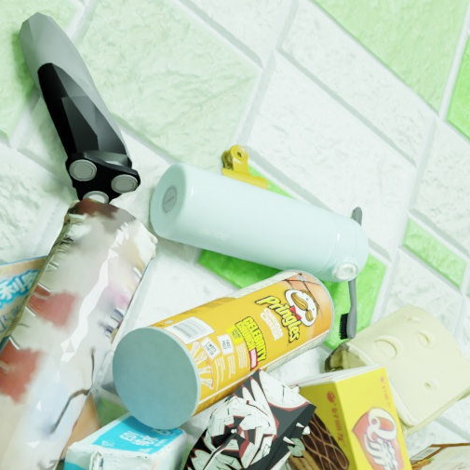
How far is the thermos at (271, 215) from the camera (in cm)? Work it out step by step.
Edge pixels: (151, 195), (368, 257)
True size across the view: about 20.2 cm
Size in pixels = sqrt((368 - 151)^2 + (257 - 195)^2) = 226 px
Focal length: about 850 px
Distance = focal length * true size / size in pixels = 850 * 20.2 / 226 = 76.0 cm
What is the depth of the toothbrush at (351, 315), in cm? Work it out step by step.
Edge pixels: (354, 208), (348, 339)
True size across the view: about 12.9 cm
Size in pixels = sqrt((354 - 348)^2 + (339 - 208)^2) = 131 px
Distance = focal length * true size / size in pixels = 850 * 12.9 / 131 = 83.7 cm
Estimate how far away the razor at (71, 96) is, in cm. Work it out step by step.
Edge pixels: (35, 13), (115, 198)
True size across the view: about 16.1 cm
Size in pixels = sqrt((115 - 35)^2 + (198 - 13)^2) = 202 px
Distance = focal length * true size / size in pixels = 850 * 16.1 / 202 = 67.7 cm
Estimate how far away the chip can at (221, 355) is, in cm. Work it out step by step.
Edge pixels: (121, 400), (322, 282)
True size across the view: about 18.6 cm
Size in pixels = sqrt((322 - 121)^2 + (400 - 282)^2) = 233 px
Distance = focal length * true size / size in pixels = 850 * 18.6 / 233 = 67.9 cm
